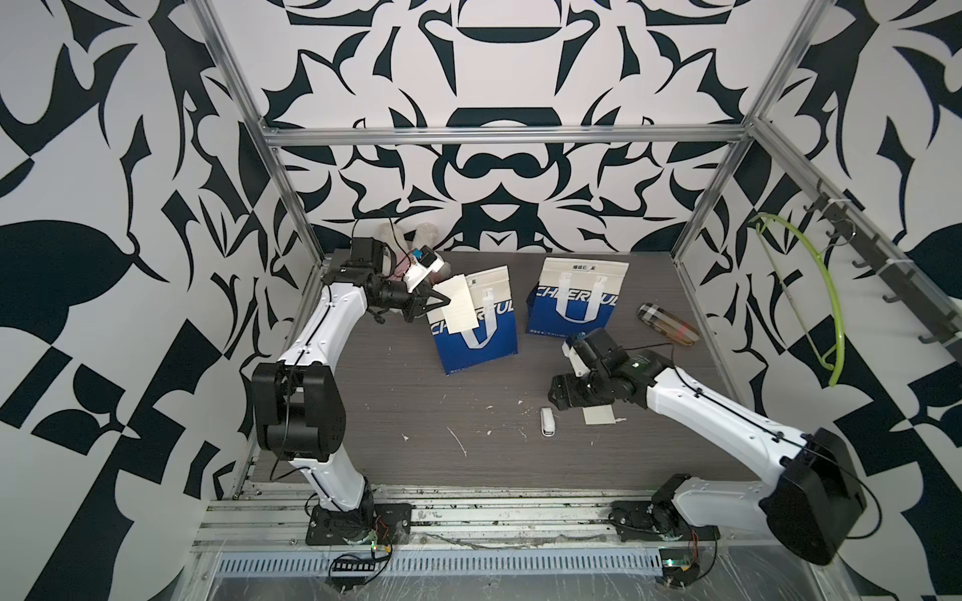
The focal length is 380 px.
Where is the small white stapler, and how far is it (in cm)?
(548, 427), 84.7 cm
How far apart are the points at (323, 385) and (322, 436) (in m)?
0.07
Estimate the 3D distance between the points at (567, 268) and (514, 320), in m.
0.17
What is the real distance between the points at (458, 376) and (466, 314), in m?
0.20
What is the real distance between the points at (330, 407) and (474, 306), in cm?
41.4
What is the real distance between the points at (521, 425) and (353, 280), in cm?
51.5
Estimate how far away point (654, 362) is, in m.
0.59
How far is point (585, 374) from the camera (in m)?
0.73
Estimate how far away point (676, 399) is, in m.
0.53
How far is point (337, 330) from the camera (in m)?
0.54
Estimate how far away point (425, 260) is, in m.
0.72
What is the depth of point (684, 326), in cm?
102.1
